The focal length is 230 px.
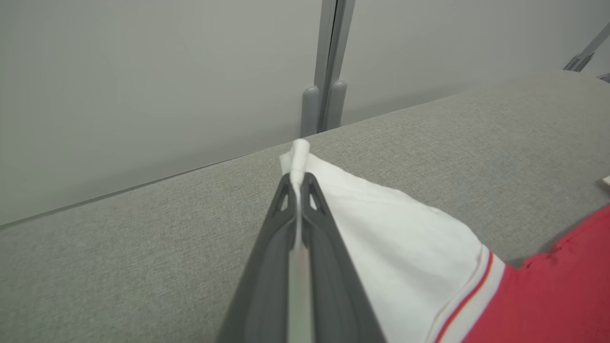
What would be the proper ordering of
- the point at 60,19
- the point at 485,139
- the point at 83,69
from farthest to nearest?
the point at 83,69
the point at 60,19
the point at 485,139

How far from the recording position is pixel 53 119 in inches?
14.41

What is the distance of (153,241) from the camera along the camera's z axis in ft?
0.586

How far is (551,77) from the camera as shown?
1.127 ft

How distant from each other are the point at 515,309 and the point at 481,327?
28 millimetres

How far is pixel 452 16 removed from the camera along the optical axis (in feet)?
1.634

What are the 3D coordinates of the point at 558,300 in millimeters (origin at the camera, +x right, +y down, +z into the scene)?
(170, 91, 144)

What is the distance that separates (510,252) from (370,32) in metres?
0.446

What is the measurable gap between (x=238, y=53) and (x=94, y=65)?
21.4 cm

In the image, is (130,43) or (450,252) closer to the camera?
(450,252)

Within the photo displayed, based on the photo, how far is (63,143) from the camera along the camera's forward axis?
1.315 ft

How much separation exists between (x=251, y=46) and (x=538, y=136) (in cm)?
41.5

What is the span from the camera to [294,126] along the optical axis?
0.573m

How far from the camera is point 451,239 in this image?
168mm

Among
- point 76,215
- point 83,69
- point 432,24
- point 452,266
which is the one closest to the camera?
point 452,266

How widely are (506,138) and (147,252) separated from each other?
353 mm

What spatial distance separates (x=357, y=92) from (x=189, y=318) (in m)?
0.546

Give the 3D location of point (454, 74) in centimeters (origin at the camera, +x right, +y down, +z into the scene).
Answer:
(42.0, -25.4, 64.1)

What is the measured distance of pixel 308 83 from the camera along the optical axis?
0.493 m

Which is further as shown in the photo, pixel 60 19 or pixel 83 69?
pixel 83 69

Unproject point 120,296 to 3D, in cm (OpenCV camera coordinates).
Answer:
(-12.4, 8.9, 15.2)

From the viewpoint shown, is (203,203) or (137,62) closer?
(203,203)

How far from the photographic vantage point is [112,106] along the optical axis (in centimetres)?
38.7
